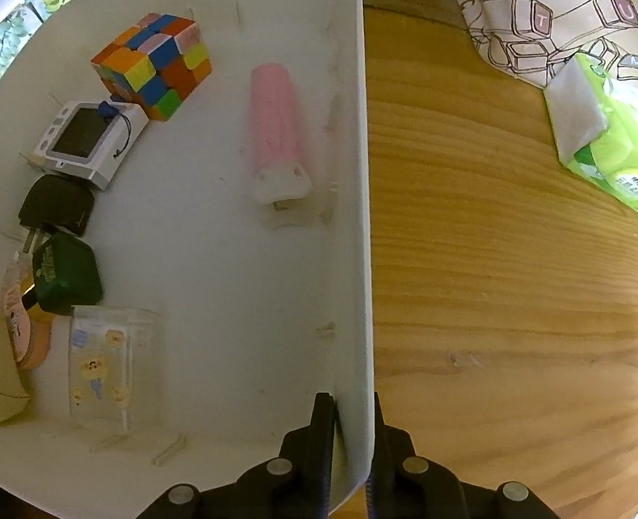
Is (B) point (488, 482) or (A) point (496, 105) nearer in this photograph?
(B) point (488, 482)

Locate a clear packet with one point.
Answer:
(104, 363)

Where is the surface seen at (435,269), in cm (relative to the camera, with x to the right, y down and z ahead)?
(6.3, 0.4, 16.8)

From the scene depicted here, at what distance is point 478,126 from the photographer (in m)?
0.196

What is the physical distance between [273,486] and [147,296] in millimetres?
125

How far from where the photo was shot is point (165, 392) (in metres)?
0.136

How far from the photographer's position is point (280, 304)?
14.8 centimetres

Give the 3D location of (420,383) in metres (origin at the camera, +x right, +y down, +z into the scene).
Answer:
(0.053, 0.063, 0.152)

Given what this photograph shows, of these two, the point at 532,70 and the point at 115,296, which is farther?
the point at 532,70

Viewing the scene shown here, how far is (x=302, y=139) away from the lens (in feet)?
0.572

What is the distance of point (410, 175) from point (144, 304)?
0.541 ft

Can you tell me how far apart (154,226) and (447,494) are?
177mm

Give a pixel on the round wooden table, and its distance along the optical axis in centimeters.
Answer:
(499, 290), 16.6 centimeters

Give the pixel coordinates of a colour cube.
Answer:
[153,72]

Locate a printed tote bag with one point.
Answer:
[578,7]

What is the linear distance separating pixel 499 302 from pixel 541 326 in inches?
1.48

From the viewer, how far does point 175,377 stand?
0.454 ft

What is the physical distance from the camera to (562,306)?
0.167m

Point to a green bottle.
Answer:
(67, 274)

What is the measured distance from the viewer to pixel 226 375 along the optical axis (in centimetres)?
13.9

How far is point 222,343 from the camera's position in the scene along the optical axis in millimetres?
143

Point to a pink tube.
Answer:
(277, 127)
